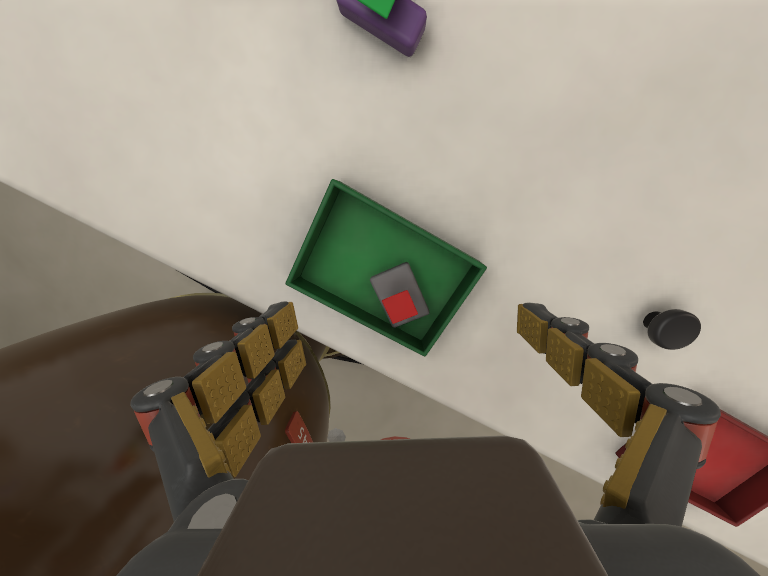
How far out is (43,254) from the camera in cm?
112.1

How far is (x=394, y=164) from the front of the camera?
9.88 inches

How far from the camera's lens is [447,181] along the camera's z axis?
0.829ft

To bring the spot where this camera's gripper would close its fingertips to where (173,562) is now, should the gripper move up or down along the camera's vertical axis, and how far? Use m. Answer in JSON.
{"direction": "down", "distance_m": 0.017}

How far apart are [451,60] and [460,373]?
0.303m

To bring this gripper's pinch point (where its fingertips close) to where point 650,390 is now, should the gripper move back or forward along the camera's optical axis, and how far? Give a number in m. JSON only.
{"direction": "back", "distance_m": 0.084}

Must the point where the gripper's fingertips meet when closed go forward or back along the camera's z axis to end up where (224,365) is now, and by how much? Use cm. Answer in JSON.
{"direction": "back", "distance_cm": 6.4}

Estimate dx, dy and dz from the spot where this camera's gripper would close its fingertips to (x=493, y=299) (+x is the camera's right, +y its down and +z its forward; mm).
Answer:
(102, -11, 118)

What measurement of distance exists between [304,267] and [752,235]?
0.427 meters

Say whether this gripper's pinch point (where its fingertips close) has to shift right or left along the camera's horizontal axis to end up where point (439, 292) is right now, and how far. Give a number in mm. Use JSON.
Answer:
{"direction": "right", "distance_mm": 45}

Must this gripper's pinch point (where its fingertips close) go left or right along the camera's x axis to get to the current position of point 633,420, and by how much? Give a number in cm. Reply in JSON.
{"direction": "right", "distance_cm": 6.7}

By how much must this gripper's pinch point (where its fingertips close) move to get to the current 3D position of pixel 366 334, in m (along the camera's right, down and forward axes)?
(-0.033, 0.029, 0.140)

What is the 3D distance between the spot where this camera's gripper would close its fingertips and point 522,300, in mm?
176

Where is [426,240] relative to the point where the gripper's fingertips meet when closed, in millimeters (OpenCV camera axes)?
(29, -70, 100)

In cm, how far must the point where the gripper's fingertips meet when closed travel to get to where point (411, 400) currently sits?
118.0

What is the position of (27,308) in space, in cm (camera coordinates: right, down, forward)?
(-158.7, 9.1, 120.6)

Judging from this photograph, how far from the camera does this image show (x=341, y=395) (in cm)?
124.9

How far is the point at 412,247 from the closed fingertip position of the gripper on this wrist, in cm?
12.2

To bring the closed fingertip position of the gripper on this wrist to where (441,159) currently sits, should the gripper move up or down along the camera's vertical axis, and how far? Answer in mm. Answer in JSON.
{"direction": "up", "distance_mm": 140}

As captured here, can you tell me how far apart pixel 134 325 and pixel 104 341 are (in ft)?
0.101
